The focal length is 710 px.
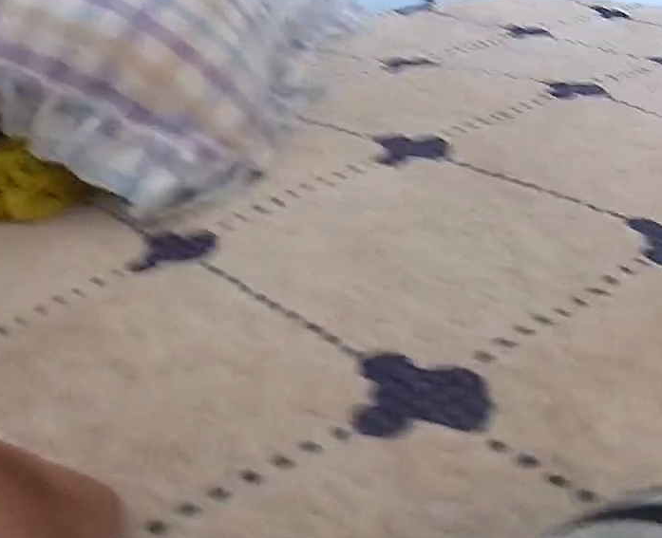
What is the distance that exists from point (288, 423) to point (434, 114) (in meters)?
0.396

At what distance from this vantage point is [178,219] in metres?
0.498

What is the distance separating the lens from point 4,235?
20.87 inches

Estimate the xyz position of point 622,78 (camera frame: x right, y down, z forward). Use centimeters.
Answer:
(29.6, -20.6, 67.3)

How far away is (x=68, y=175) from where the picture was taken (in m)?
0.549

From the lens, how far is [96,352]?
365 mm

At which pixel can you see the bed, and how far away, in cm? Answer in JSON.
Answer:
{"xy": [418, 269], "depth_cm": 39.5}

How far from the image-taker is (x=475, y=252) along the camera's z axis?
0.404 metres

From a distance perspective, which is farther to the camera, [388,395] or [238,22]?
[238,22]

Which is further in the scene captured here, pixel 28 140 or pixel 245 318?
pixel 28 140

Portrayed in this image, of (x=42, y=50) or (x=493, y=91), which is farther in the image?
(x=493, y=91)

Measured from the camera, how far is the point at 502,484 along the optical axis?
0.816 ft

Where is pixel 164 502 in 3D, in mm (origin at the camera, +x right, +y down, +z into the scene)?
(-65, 89, 259)

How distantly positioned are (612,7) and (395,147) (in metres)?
0.690

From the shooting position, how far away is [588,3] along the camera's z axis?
1.043 meters

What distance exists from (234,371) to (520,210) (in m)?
0.218

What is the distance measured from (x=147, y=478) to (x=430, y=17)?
872 mm

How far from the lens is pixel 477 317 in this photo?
34.8cm
